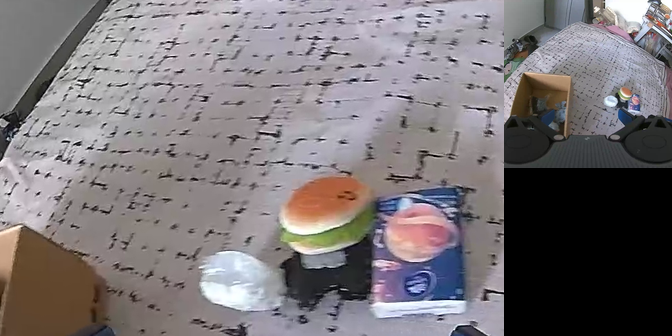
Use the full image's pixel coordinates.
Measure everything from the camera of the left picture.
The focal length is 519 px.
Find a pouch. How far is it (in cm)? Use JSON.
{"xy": [241, 280], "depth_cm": 29.4}
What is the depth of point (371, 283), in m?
0.294
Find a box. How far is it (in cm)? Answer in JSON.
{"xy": [16, 280], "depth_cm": 30.4}
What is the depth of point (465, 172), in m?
0.319
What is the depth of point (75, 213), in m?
0.464
